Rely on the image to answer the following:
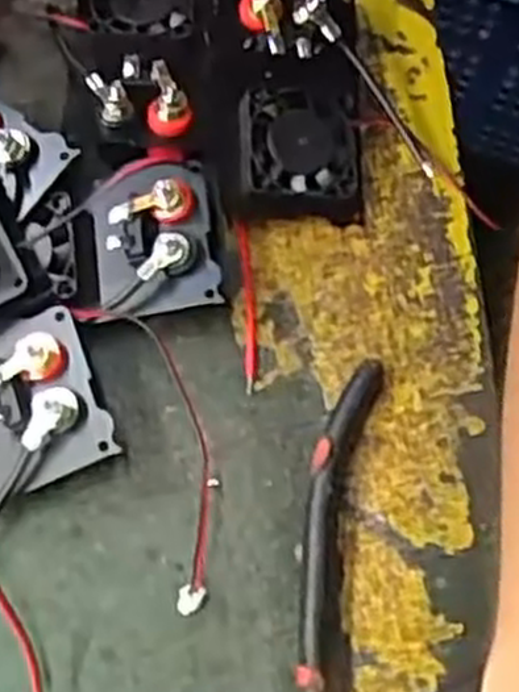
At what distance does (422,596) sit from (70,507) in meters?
0.12

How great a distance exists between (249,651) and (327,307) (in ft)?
0.39

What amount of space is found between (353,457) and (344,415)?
0.01m

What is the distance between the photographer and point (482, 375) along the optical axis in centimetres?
35.3

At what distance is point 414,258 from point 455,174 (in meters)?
0.04

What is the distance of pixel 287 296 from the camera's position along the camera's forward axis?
14.28 inches

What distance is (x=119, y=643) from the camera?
32.1cm

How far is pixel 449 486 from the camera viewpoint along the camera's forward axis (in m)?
0.34

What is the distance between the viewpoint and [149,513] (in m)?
0.34

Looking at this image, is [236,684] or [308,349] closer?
[236,684]

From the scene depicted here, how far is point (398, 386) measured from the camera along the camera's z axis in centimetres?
35.3

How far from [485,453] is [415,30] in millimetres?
170

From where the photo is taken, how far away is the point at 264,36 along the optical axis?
366 millimetres

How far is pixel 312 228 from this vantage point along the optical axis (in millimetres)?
370

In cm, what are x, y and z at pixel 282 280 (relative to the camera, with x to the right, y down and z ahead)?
(0.8, -2.4, 36.4)

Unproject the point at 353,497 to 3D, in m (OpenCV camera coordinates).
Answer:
(0.031, 0.050, 0.340)

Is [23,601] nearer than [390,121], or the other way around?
[23,601]

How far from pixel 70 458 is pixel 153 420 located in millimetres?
38

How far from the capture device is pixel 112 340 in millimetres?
352

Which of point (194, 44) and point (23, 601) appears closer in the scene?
point (23, 601)

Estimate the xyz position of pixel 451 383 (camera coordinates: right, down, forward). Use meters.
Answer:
(0.066, 0.013, 0.353)
